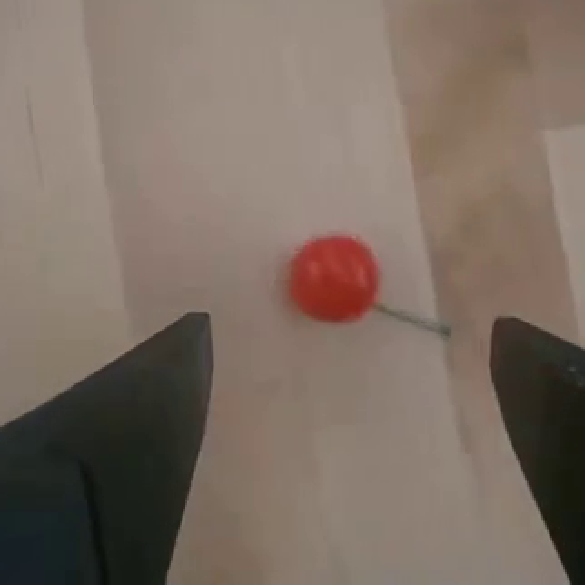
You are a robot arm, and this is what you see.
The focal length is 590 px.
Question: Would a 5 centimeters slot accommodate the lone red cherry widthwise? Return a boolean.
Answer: True

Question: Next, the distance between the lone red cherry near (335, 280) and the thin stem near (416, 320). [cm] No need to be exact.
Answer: 3 centimeters

